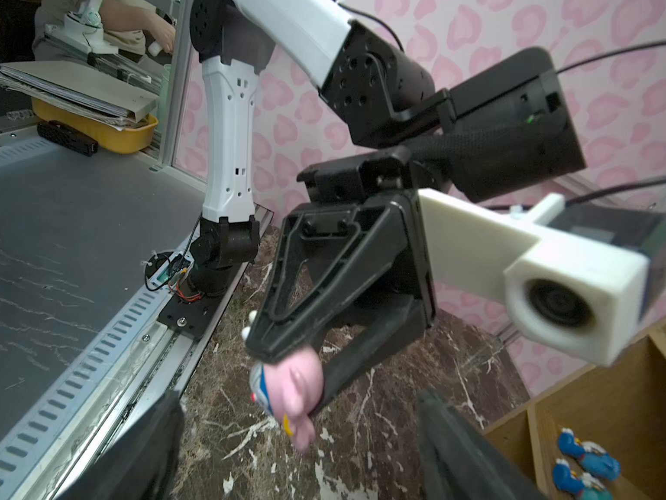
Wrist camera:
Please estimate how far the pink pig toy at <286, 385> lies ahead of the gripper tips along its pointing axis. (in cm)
0.5 cm
